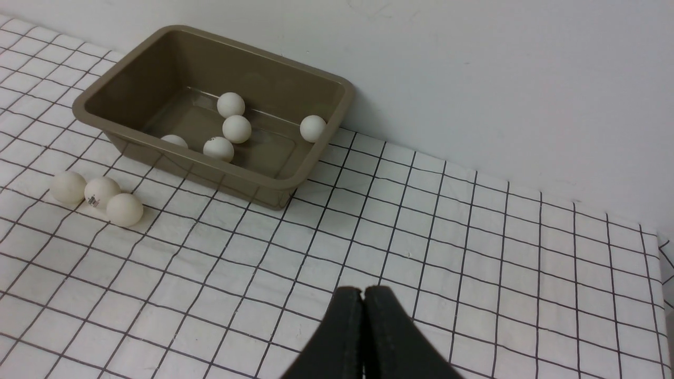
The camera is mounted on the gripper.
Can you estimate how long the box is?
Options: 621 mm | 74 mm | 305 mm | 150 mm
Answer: 305 mm
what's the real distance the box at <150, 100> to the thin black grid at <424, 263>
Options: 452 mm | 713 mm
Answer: 452 mm
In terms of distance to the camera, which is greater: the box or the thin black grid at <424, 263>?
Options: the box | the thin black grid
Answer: the box
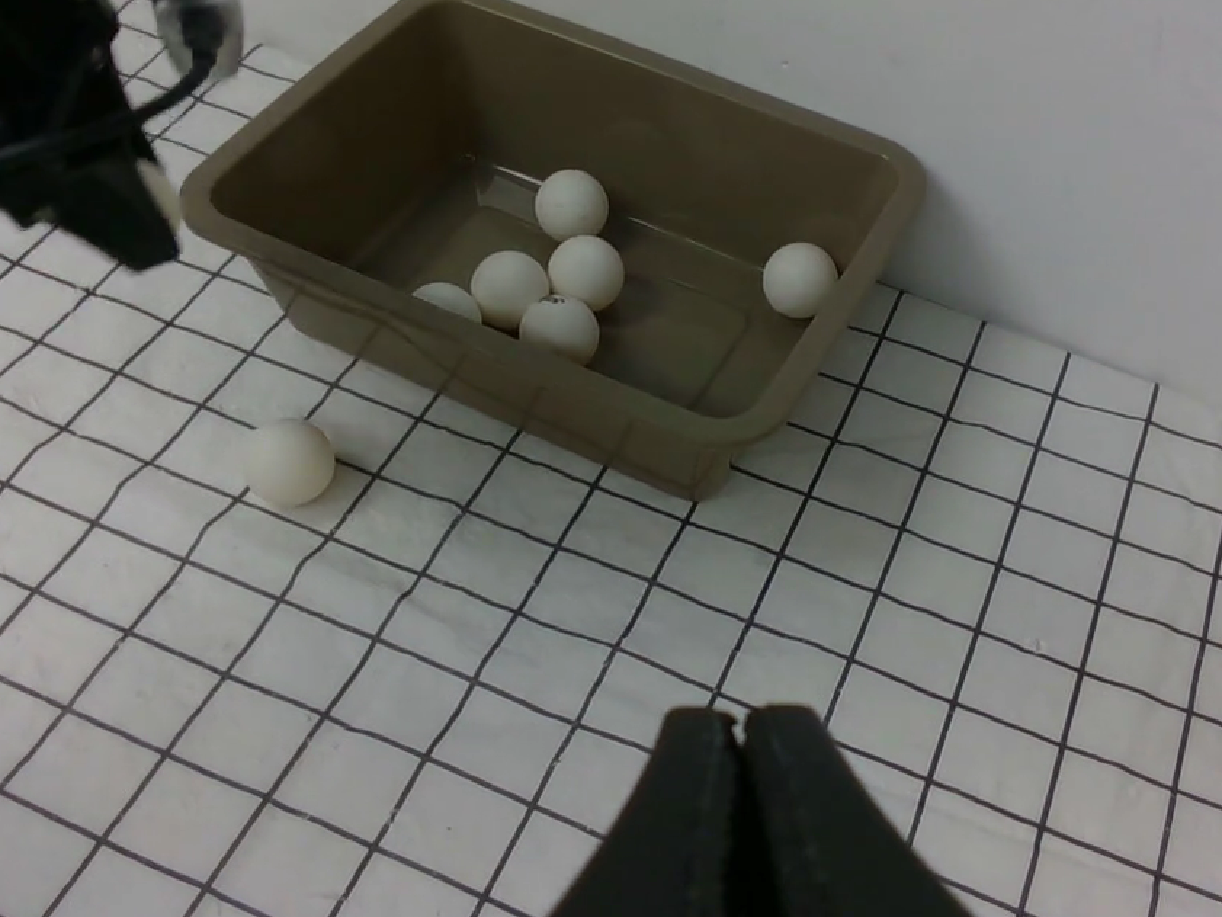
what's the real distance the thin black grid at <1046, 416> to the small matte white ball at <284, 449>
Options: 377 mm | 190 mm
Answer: 377 mm
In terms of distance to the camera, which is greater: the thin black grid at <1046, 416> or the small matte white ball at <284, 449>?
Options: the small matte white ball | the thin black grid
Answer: the thin black grid
